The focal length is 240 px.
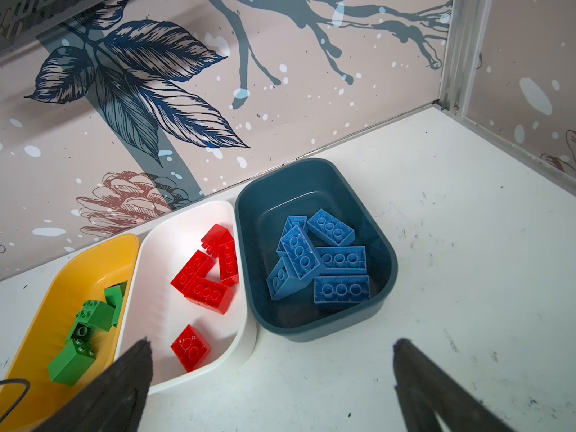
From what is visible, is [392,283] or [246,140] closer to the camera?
[392,283]

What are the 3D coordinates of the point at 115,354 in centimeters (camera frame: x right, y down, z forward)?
(-19.9, 14.9, 26.8)

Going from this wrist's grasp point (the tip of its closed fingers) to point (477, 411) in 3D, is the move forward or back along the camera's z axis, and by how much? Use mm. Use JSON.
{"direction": "back", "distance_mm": 29}

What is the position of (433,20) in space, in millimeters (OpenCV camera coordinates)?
(256, -323, 439)

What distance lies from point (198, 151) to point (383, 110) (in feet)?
1.321

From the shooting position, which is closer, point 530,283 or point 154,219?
point 530,283

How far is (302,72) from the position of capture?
45.1 centimetres

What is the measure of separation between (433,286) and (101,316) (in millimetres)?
464

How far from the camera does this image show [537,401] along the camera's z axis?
0.216m

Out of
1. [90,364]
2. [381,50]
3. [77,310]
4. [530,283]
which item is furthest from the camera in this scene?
[381,50]

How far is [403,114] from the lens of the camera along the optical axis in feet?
1.791

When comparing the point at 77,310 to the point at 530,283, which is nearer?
the point at 530,283

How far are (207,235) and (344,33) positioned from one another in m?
0.403

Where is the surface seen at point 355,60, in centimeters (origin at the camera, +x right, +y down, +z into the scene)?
(12.4, -27.2, 45.7)

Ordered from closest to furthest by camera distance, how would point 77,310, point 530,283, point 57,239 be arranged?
point 530,283, point 77,310, point 57,239

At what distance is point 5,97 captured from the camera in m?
0.367

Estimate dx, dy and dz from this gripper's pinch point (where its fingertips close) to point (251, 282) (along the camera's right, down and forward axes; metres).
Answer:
(-0.037, 0.024, 0.190)

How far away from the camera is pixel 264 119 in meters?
0.490

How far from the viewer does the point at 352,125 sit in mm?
538

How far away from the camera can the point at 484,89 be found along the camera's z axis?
0.465 meters

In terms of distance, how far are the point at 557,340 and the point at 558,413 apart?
0.189 ft

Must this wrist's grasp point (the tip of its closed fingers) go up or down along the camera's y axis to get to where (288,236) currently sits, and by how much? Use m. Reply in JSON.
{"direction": "up", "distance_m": 0.023}

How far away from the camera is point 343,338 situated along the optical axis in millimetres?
282

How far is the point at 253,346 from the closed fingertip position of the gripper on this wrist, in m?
0.223

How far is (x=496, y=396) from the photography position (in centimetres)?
22.4

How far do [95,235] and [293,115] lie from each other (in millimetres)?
540

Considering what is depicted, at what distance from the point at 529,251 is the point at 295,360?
287mm
